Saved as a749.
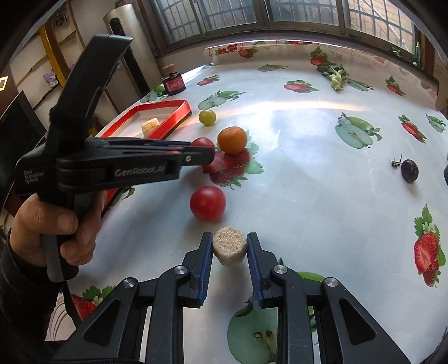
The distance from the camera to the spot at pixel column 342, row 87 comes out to 10.9 inches.
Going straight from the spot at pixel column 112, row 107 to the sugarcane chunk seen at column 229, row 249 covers 90.9 inches.
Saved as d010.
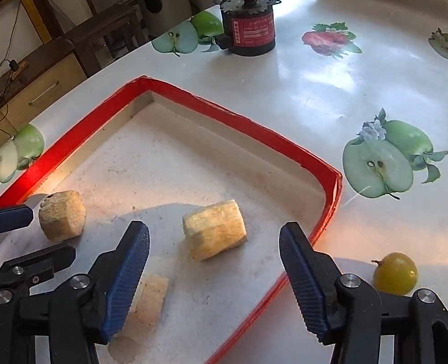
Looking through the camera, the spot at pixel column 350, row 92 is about 9.2 inches away.
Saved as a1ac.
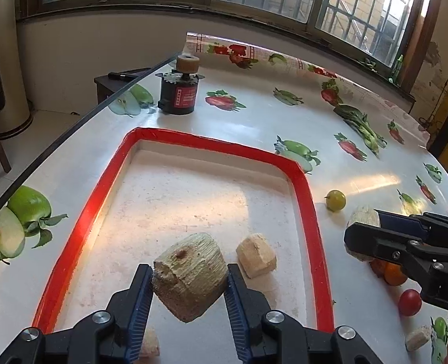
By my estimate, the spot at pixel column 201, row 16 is 44.7 inches from the camera.
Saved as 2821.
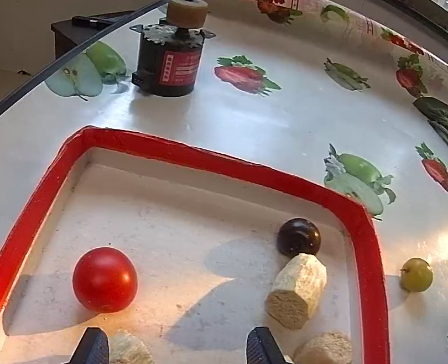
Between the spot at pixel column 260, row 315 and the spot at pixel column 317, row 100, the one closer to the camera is the spot at pixel column 260, row 315.
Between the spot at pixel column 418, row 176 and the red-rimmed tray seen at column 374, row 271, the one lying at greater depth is the spot at pixel column 418, row 176.
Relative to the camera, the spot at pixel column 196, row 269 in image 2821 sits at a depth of 7.5 inches.
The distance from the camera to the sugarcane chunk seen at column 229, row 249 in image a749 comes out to 4.1 inches.
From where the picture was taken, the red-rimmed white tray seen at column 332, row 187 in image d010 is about 6.2 inches away.
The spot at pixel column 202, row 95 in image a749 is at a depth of 14.0 inches.
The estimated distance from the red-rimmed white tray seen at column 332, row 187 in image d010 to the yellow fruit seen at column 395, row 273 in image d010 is 2.5 inches.
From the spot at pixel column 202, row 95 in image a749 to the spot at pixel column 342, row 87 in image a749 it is 13.1 inches.
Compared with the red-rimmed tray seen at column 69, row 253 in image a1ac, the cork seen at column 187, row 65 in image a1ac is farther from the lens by 7.2 inches.
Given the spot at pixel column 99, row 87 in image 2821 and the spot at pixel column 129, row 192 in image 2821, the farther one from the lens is the spot at pixel column 99, row 87 in image 2821.
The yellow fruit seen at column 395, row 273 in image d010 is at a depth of 5.1 inches.
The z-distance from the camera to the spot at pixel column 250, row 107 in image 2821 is 13.1 inches.
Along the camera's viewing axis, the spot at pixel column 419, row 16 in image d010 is 11.9 inches out.
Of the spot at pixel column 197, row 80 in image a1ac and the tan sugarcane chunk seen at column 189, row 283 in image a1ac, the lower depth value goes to the tan sugarcane chunk seen at column 189, row 283 in image a1ac.
